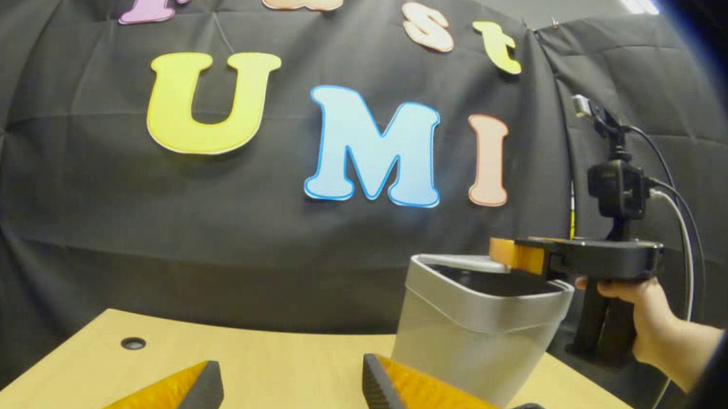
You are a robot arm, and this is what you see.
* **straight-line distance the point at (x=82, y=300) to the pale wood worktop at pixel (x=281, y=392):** 24.9 in
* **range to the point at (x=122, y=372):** 14.1 in
